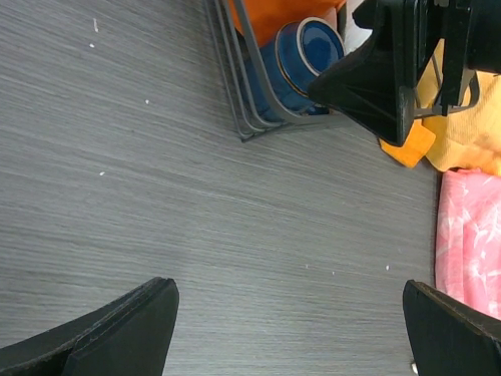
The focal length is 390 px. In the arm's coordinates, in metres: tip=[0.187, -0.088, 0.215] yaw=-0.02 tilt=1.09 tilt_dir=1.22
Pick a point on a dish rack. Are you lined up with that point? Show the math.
Dish rack: pixel (235, 44)
Where the gripper would land if lowered straight down: (157, 288)
Gap right in the image ≈ 0.042 m
Gap up in the image ≈ 0.201 m
Image right, in the arm's axes = (cos(yaw), sin(yaw)) = (cos(-0.02), sin(-0.02)) = (1.000, -0.020)
Image up, in the arm's axes = (-sin(yaw), cos(yaw)) = (0.020, 1.000)
Move = gap right · image right + gap up · image up = 0.042 · (1.000, -0.020) + 0.201 · (0.020, 1.000) = (0.046, 0.200) m
Goal = tip + move = (0.187, -0.088) + (0.046, 0.200) = (0.233, 0.112) m
Distance to move = √(0.046² + 0.200²) = 0.205 m
Lined up (within 0.02 m)? 0.205 ≥ 0.02, so no
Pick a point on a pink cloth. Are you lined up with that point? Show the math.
Pink cloth: pixel (479, 270)
Where the gripper would land if lowered straight down: (157, 288)
Gap right in the image ≈ 0.378 m
Gap up in the image ≈ 0.023 m
Image right, in the arm's axes = (cos(yaw), sin(yaw)) = (cos(-0.02), sin(-0.02)) = (1.000, -0.020)
Image up, in the arm's axes = (-sin(yaw), cos(yaw)) = (0.020, 1.000)
Move = gap right · image right + gap up · image up = 0.378 · (1.000, -0.020) + 0.023 · (0.020, 1.000) = (0.378, 0.015) m
Goal = tip + move = (0.187, -0.088) + (0.378, 0.015) = (0.565, -0.073) m
Distance to move = √(0.378² + 0.015²) = 0.378 m
Lined up (within 0.02 m)? 0.378 ≥ 0.02, so no
